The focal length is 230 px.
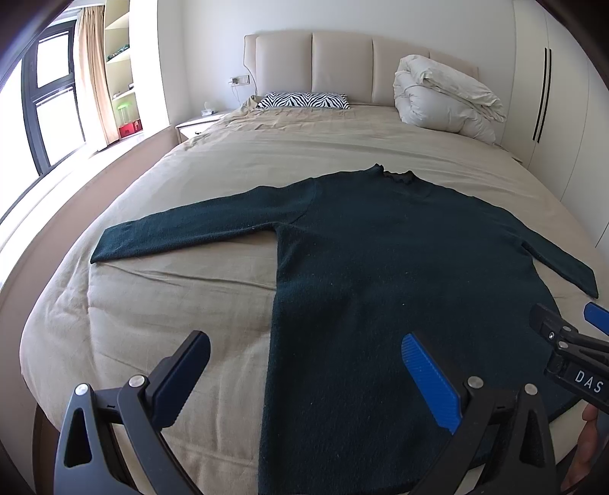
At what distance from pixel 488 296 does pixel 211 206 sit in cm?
48.4

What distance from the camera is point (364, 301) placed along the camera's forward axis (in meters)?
0.262

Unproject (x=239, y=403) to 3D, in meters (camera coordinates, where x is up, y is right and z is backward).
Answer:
(-0.130, -0.060, -0.185)

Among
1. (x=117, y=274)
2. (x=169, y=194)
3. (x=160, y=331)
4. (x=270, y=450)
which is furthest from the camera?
(x=169, y=194)

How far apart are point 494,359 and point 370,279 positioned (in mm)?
197

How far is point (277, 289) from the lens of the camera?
0.894ft

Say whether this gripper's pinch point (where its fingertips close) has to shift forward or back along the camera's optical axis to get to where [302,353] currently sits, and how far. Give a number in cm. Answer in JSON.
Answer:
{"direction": "forward", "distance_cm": 8.8}

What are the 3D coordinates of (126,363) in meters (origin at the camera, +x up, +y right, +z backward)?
(-0.117, -0.207, -0.198)

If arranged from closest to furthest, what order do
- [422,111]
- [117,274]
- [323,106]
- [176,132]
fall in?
1. [117,274]
2. [422,111]
3. [323,106]
4. [176,132]

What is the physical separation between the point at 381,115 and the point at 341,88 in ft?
1.658

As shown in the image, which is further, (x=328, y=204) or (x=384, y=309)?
(x=328, y=204)

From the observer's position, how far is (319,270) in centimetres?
29.4

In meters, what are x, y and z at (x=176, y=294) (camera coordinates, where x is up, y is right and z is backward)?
(-0.039, -0.165, -0.271)

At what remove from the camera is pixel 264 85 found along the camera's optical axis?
1435mm

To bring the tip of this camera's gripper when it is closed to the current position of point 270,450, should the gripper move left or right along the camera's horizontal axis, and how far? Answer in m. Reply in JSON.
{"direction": "left", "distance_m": 0.028}

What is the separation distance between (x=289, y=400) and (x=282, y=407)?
0.033 ft

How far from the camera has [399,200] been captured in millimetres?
411

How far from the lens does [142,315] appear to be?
24.6 centimetres

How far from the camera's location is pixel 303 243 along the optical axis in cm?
33.0

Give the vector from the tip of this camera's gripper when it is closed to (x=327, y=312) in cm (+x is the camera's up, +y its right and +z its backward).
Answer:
(-1.8, 2.7, -12.0)

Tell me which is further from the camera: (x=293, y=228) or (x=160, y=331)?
(x=293, y=228)

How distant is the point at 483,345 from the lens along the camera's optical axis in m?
0.210

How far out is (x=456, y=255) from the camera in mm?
310

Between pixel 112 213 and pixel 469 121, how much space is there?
1.641 meters

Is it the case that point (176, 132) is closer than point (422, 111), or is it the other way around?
point (422, 111)

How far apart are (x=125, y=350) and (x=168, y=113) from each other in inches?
84.65

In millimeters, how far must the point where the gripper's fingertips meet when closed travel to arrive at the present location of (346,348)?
113
